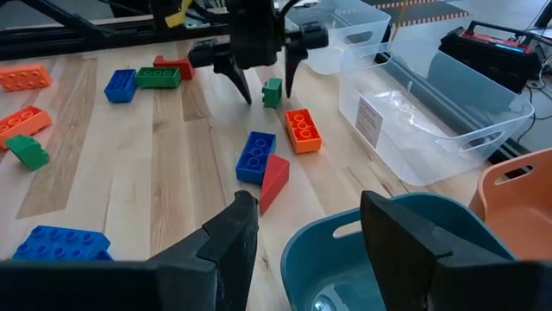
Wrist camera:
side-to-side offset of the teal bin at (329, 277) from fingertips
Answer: 0.029 metres right
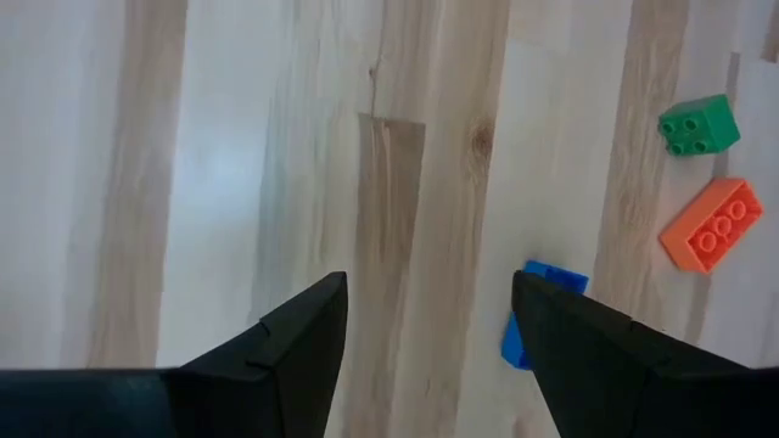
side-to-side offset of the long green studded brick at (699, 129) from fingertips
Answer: 0.183 metres right
